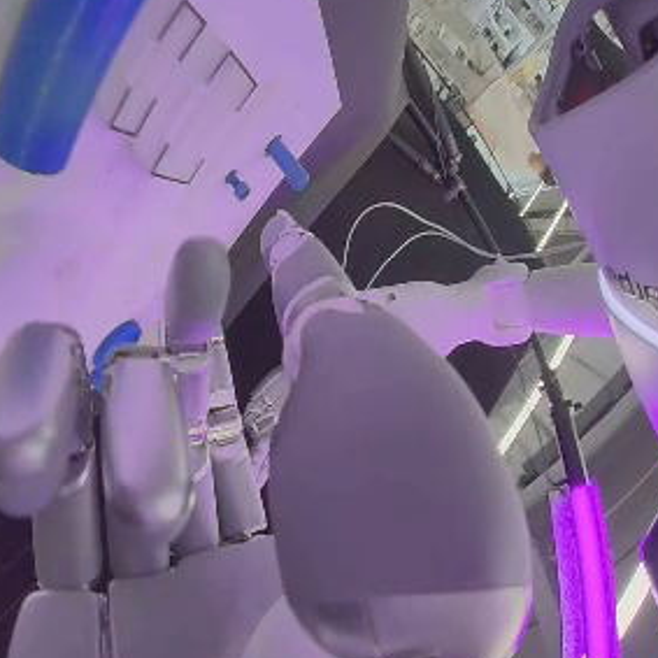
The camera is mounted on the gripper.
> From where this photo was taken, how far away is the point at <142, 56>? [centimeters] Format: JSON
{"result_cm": 9.8}
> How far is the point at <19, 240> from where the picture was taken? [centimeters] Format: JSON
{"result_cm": 9.7}
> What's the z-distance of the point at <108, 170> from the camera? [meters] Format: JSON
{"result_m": 0.126}
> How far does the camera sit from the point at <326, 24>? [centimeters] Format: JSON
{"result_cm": 19.8}
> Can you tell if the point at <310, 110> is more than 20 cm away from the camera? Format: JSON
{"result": true}
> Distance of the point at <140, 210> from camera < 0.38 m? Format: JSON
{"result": true}
